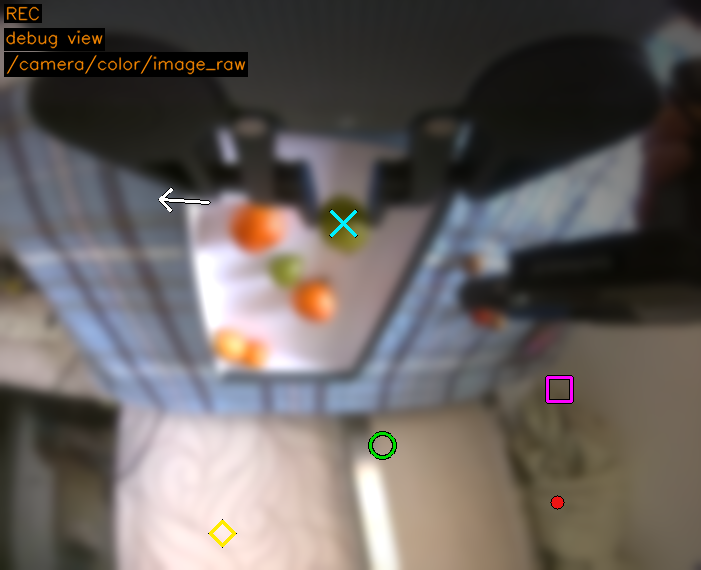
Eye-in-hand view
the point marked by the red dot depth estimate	46.6 centimetres
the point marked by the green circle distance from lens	60.4 centimetres
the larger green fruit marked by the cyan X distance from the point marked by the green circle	57.1 centimetres
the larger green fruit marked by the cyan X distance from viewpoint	13.9 centimetres
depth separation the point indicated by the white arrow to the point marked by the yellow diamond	26.1 centimetres
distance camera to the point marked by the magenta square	63.7 centimetres
